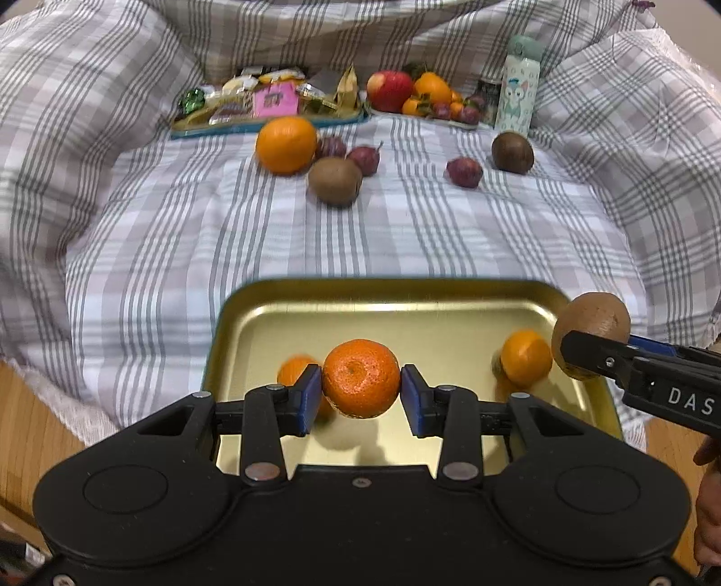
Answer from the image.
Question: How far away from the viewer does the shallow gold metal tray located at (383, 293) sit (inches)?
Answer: Relative to the camera, the shallow gold metal tray located at (383, 293) sits at a depth of 11.4 in.

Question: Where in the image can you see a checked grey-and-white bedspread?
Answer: (406, 235)

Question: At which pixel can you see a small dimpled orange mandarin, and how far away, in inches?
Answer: (362, 383), 5.5 in

